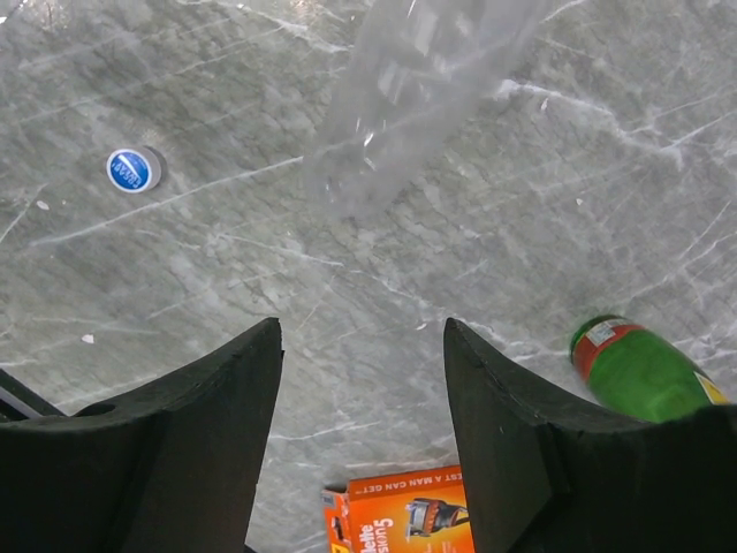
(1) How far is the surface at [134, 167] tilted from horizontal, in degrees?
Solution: Approximately 3°
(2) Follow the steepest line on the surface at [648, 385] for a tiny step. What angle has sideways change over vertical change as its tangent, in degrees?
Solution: Approximately 16°
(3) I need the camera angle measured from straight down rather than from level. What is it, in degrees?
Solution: Approximately 21°
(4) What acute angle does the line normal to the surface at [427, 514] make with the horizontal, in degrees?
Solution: Approximately 88°
